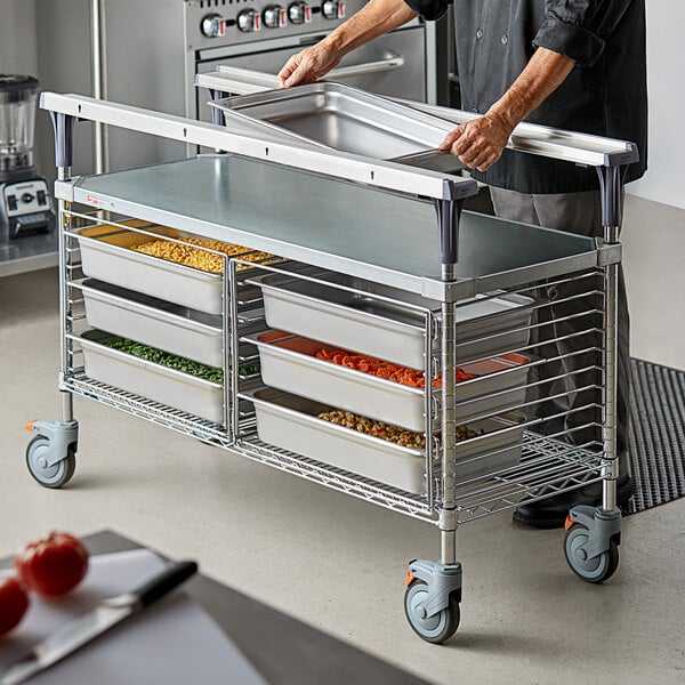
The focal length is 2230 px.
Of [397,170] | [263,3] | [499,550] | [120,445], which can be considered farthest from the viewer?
[263,3]

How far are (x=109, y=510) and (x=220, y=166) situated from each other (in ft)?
2.97

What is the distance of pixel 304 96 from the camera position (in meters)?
4.77

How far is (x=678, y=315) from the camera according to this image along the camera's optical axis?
7.20 metres

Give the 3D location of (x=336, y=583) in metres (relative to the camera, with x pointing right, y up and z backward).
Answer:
(-0.01, -0.49, -4.53)

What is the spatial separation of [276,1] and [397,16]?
8.72ft

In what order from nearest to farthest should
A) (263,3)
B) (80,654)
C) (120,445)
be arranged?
1. (80,654)
2. (120,445)
3. (263,3)

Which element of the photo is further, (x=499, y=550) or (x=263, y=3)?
(x=263, y=3)

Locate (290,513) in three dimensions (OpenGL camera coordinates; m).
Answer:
(-0.12, -0.39, -5.06)

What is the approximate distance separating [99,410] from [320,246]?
193 cm

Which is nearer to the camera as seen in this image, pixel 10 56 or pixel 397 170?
pixel 397 170

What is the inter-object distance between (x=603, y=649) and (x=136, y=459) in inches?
67.8

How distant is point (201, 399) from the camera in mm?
4756

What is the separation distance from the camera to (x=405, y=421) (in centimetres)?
415

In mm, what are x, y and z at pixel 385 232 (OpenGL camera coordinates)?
(86, 222, -4483)

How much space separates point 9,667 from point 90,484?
339cm

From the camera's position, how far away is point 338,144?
15.3 feet

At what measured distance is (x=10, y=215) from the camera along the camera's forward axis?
24.4 feet

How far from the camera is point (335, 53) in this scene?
4.97 m

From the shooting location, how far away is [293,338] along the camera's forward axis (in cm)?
456

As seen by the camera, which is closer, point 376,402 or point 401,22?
point 376,402

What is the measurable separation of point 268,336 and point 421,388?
57 centimetres

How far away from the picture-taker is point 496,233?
455cm
